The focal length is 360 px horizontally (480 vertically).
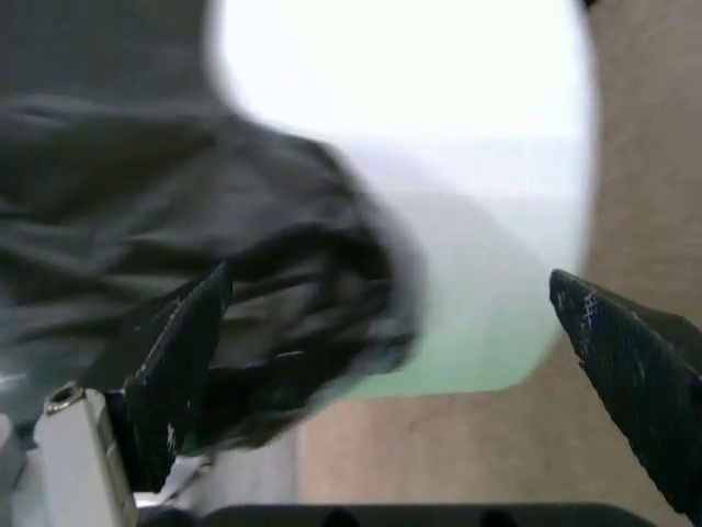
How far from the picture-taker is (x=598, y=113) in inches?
17.69
